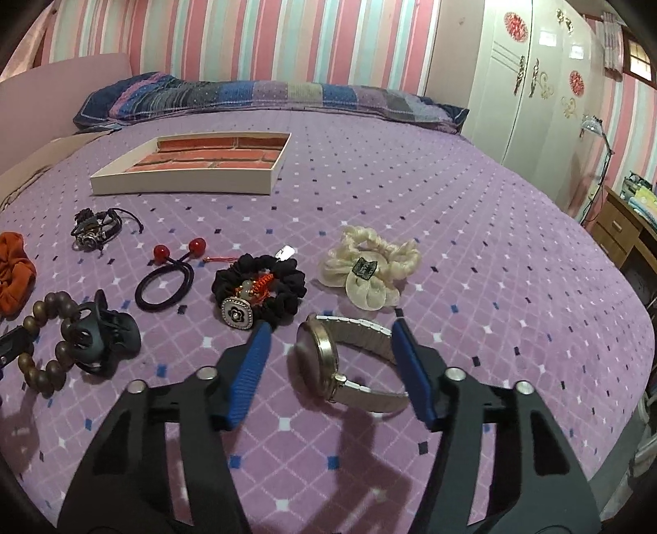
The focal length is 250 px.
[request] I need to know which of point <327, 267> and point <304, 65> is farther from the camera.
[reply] point <304, 65>
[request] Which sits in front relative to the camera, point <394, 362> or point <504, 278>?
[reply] point <394, 362>
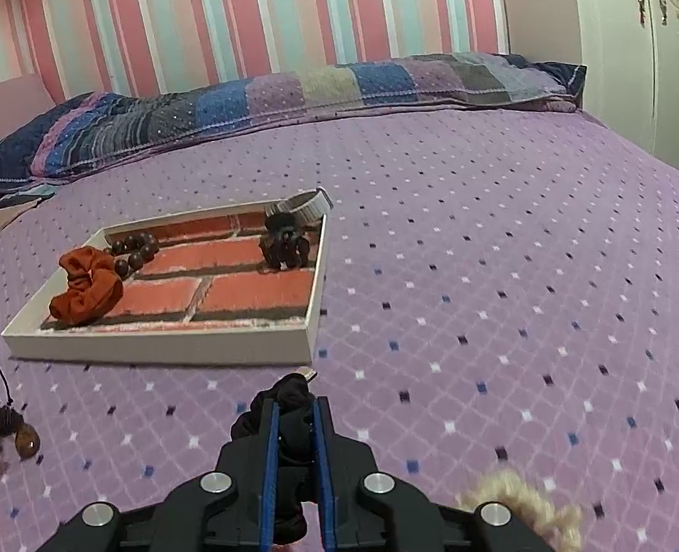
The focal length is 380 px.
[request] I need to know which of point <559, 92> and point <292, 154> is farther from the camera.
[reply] point <559, 92>
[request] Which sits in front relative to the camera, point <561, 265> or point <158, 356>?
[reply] point <158, 356>
